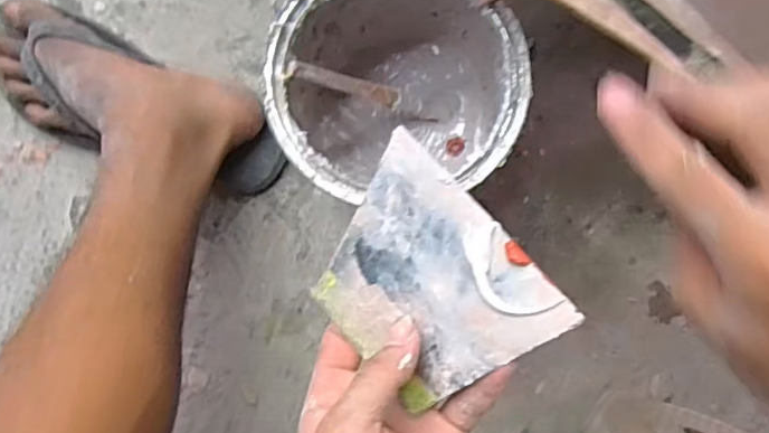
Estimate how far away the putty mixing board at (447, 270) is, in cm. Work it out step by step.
Endpoints: (393, 131), (576, 328)
Actual size ≈ 12.6 cm
Apparent size = √((576 - 393)² + (328 - 131)²) = 269 px
Focal length ≈ 630 px
Distance from the camera = focal length · actual size / apparent size = 630 · 12.6 / 269 = 29.5 cm
